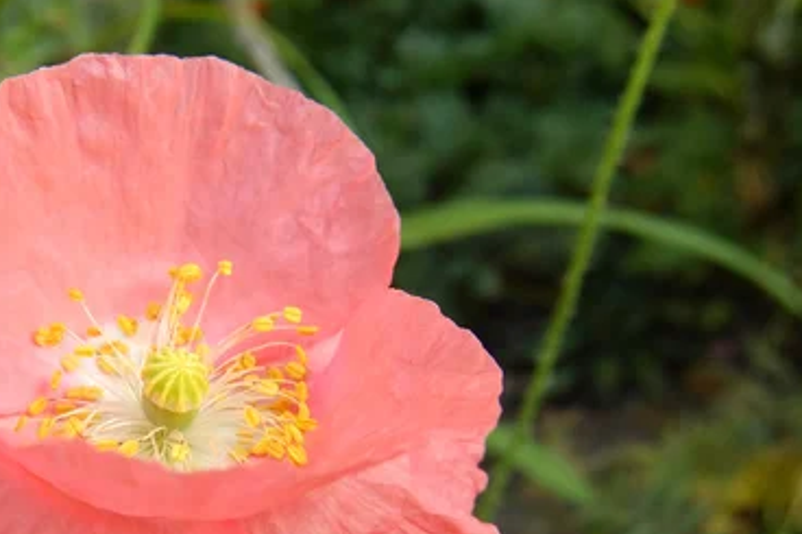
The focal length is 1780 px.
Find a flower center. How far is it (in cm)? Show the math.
Pixel: (179, 382)
Endpoints: (51, 378), (308, 389)
Span in pixels = sqrt((308 - 51)^2 + (389 - 378)^2) = 257 px
True span: about 2.9 cm
Distance from the camera = focal length * true span / span in pixels = 1780 * 2.9 / 257 = 20.1 cm
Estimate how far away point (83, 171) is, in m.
0.18
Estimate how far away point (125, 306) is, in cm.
19.7
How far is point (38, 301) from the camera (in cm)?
19.0
